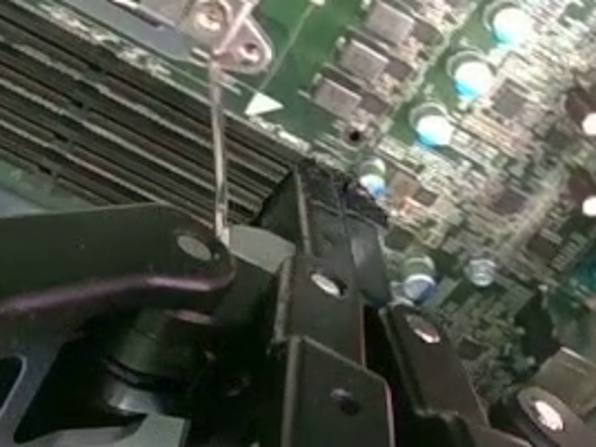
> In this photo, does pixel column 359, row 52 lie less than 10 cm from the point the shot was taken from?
no
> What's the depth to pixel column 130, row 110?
The camera is 21.0 cm from pixel column 130, row 110.
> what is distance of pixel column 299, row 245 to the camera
The camera is 13.3 cm from pixel column 299, row 245.
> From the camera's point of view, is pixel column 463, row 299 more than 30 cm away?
no
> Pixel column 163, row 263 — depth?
I'd say 10.3 cm.
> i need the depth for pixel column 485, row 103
About 21.1 cm from the camera.
